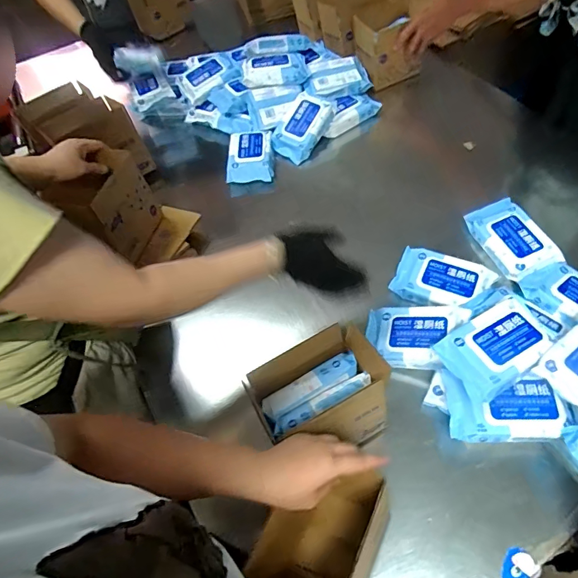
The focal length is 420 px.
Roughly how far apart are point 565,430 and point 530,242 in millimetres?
353

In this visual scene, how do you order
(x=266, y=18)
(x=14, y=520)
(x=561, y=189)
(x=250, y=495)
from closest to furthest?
1. (x=14, y=520)
2. (x=250, y=495)
3. (x=561, y=189)
4. (x=266, y=18)

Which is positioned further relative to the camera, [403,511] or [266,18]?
[266,18]

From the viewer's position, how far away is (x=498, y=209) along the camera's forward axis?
31.11 inches

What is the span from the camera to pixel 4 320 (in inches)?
20.12

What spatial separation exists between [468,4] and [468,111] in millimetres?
546

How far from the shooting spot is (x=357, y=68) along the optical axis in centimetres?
103.4

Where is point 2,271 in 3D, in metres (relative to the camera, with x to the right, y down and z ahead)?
(-0.263, -0.016, 0.420)

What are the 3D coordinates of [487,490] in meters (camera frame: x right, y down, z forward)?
(0.294, 0.296, 0.579)

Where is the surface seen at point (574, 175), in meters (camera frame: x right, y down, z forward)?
(0.761, -0.302, 1.024)

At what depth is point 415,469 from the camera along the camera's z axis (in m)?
0.616

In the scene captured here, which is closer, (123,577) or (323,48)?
(123,577)

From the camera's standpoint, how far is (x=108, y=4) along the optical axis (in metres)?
1.413

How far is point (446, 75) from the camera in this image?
128.0 centimetres

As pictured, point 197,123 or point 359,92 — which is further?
point 197,123

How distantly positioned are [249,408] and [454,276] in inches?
18.15

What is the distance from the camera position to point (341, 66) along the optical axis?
104.8 centimetres

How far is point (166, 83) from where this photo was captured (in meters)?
1.122

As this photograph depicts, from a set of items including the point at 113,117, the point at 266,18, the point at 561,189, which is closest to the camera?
the point at 113,117

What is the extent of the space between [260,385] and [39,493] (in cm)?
35.3

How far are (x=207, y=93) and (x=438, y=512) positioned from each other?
1073 millimetres

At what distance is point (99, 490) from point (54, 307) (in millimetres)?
262

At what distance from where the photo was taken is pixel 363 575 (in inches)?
19.40
